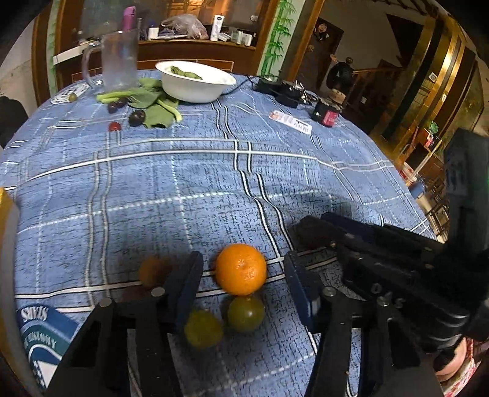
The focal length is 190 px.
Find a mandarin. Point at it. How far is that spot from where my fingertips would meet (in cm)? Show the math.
Where the fingertips would meet: pixel (243, 254), depth: about 13.1 cm
Mandarin: pixel (240, 264), depth: about 11.4 cm
Forward = object depth - fingertip depth = 11.4 - 13.1 = -1.7 cm
Right of the fingertips: about -0.2 cm
Down from the fingertips: about 0.2 cm
Straight-line distance = sqrt(forward^2 + right^2 + down^2) = sqrt((-1.7)^2 + (-0.2)^2 + 0.2^2) = 1.7 cm
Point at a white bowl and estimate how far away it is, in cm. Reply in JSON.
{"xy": [206, 90], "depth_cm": 26.2}
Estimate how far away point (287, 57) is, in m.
0.92
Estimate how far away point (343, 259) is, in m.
0.10
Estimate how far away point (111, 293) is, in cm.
9.8
